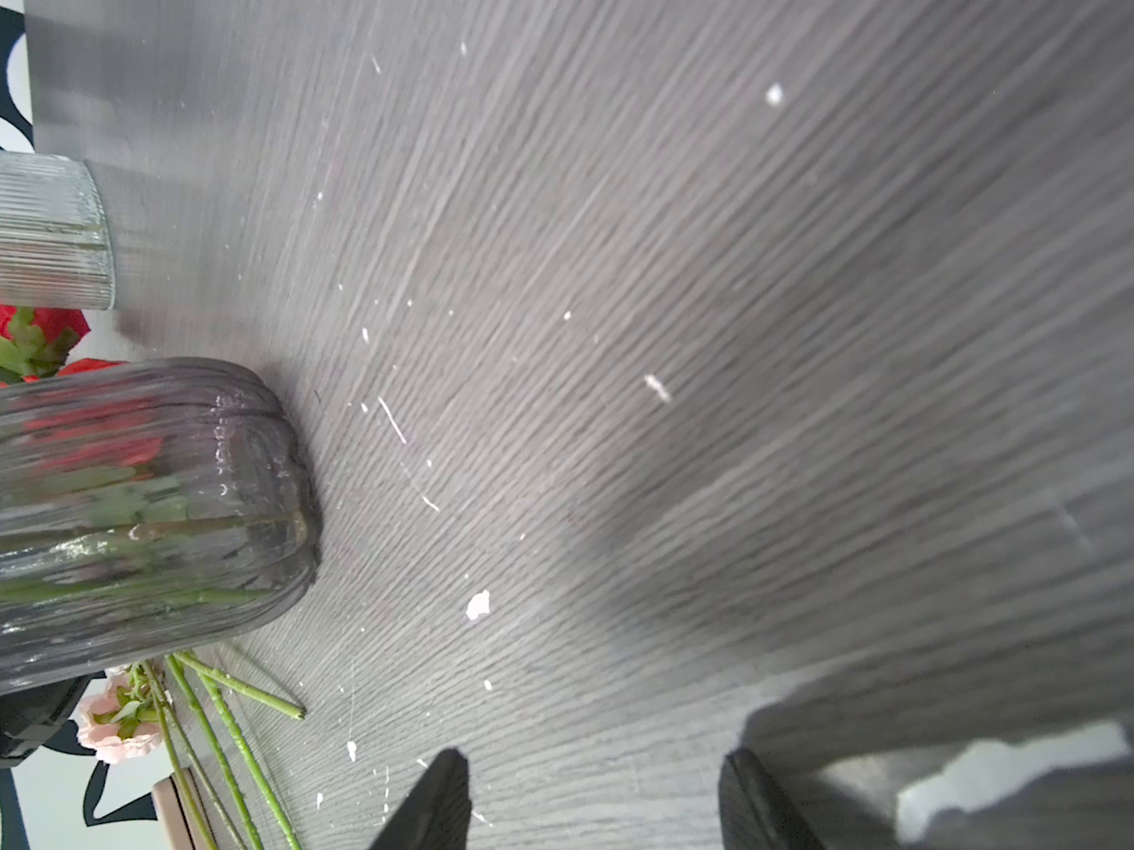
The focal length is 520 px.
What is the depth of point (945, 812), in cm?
7.4
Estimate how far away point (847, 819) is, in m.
0.084
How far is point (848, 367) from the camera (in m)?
0.071
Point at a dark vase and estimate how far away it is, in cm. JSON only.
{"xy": [101, 519], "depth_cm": 15.8}
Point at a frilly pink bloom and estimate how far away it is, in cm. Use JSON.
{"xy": [95, 734], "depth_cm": 50.2}
